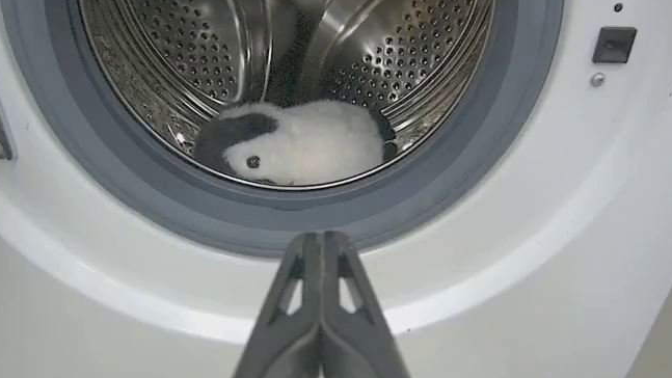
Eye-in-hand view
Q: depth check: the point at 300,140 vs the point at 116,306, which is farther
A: the point at 300,140
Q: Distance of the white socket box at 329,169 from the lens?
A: not in the image
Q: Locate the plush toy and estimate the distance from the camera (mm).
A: 299,142, 525mm
